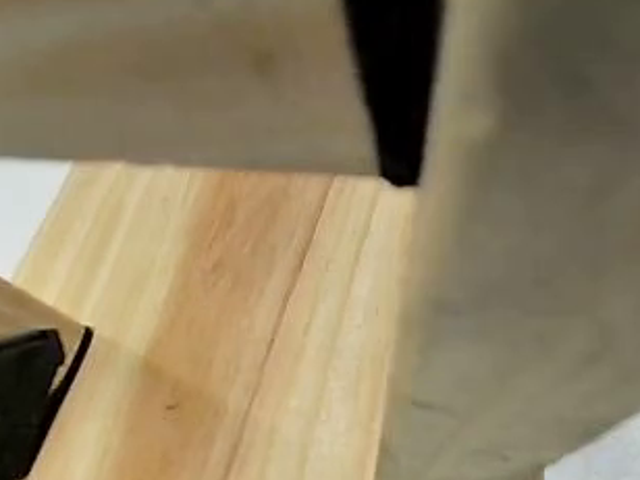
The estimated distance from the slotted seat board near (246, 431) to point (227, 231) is 5.6 cm.
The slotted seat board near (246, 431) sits 12.6 cm from the camera.
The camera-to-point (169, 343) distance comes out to 15.0 cm.
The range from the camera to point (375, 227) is 16.2 cm.
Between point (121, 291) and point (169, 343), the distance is 2.6 cm.
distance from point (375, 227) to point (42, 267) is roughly 9.4 cm
